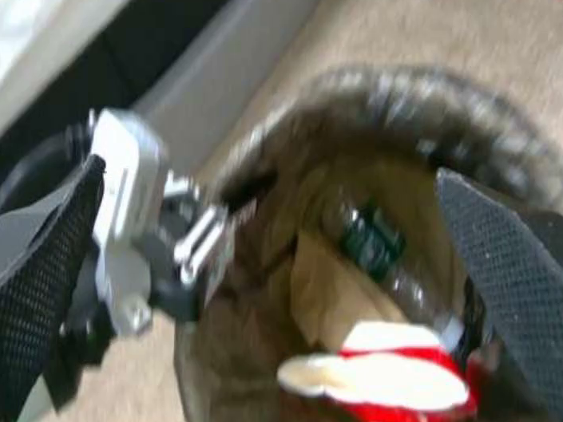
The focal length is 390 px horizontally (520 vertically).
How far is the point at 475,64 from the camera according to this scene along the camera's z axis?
77.9 centimetres

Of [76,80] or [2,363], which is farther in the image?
[76,80]

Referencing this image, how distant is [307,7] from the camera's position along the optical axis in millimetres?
929

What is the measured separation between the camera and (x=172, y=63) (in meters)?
0.710

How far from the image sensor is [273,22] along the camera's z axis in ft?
2.767

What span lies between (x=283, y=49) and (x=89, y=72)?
0.459m

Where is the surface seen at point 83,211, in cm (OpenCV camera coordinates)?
(-5.4, 0.0, 10.1)

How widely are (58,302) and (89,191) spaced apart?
25 millimetres

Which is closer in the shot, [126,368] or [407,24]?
[126,368]

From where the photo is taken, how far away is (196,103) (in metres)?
0.759

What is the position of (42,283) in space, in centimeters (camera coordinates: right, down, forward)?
(-5.4, 1.2, 8.2)

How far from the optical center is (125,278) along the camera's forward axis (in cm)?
22.6

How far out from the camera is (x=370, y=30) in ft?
2.900

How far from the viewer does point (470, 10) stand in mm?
836

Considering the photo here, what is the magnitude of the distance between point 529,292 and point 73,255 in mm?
110

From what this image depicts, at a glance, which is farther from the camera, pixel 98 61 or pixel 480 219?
pixel 98 61

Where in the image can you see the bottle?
(381,252)

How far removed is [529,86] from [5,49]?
845 millimetres
